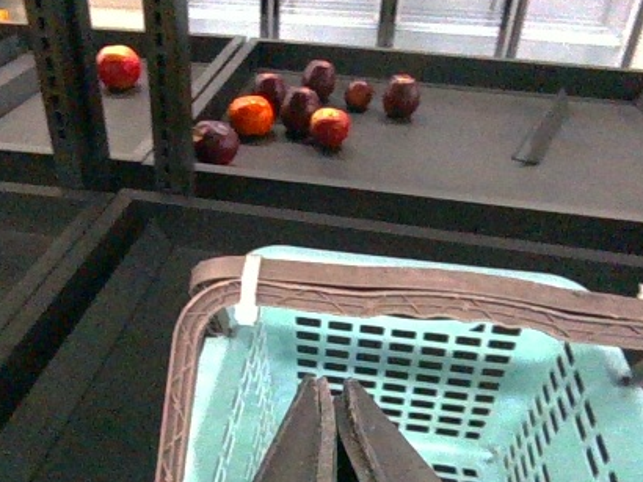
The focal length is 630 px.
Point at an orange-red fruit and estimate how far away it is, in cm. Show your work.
Pixel: (330, 123)
Edge pixels: (330, 109), (330, 148)
Span in the image = 148 - 109 = 39 px
Real span ~ 7.0 cm
Distance from the camera = focal length * real span / span in the image = 630 * 7.0 / 39 = 113.1 cm
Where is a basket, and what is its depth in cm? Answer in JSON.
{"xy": [563, 459], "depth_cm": 44.9}
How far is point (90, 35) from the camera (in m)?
0.831
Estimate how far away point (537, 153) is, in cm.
112.8
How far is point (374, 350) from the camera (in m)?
0.542
